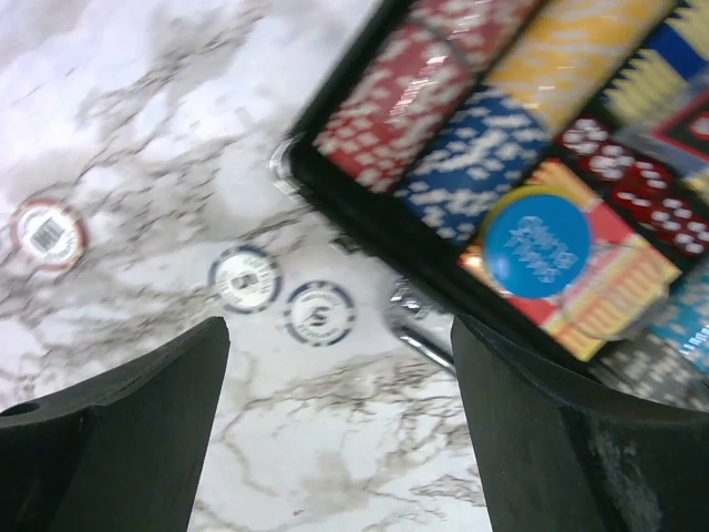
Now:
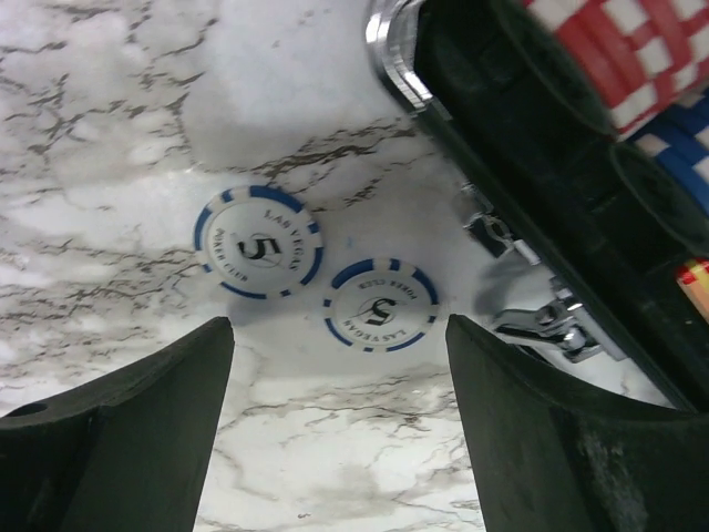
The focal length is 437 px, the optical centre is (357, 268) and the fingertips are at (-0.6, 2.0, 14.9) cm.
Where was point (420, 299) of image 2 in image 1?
[342, 305]
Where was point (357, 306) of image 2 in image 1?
[304, 313]
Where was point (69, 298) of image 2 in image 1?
[139, 326]
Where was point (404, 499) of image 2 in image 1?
[373, 487]
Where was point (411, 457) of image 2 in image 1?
[367, 441]
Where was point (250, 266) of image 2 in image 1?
[240, 293]
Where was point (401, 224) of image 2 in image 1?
[321, 259]
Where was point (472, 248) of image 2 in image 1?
[364, 270]
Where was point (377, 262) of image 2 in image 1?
[311, 283]
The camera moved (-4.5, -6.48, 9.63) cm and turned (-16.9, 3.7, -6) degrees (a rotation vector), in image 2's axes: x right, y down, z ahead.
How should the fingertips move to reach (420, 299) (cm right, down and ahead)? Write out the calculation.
Match in image 1: (342, 305)
Lens distortion: small
With the camera's turn undone = (342, 305) rotated by (16.9, -3.7, 6) degrees = (316, 171)
Parallax in y = 171 - 299 = -128 px
Pixels from centre = 171 - 268 = -97 px
Depth = (focal length * move down - pixels from centre * move ahead) / parallax = (437 * (-6.48) - (-97) * 9.63) / (-128) = (-2831.76 - (-934.11)) / (-128) = -1897.65 / (-128) = 14.8 cm
Right of the camera = (x - centre x) * depth / focal length = (420 - 357) * 14.8 / 437 = 2.1 cm
Down from the camera = (y - centre y) * depth / focal length = (299 - 268) * 14.8 / 437 = 1.0 cm
Offset = (right, down, depth) - fingertips = (2.1, 1.0, 14.8) - (-0.6, 2.0, 14.9) = (2.7, -1.0, -0.1) cm
Would closing now pinch that exact spot? maybe
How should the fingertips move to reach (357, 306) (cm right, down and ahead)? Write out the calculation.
Match in image 1: (304, 313)
Lens distortion: small
With the camera's turn undone = (304, 313) rotated by (16.9, -3.7, 6) degrees = (276, 175)
Parallax in y = 175 - 306 = -131 px
Pixels from centre = 175 - 268 = -93 px
Depth = (focal length * move down - pixels from centre * move ahead) / parallax = (437 * (-6.48) - (-93) * 9.63) / (-131) = (-2831.76 - (-895.59)) / (-131) = -1936.17 / (-131) = 14.8 cm
Right of the camera = (x - centre x) * depth / focal length = (357 - 357) * 14.8 / 437 = 0.0 cm
Down from the camera = (y - centre y) * depth / focal length = (306 - 268) * 14.8 / 437 = 1.3 cm
Offset = (right, down, depth) - fingertips = (0.0, 1.3, 14.8) - (-0.6, 2.0, 14.9) = (0.6, -0.7, -0.1) cm
Would closing now pinch that exact spot? yes
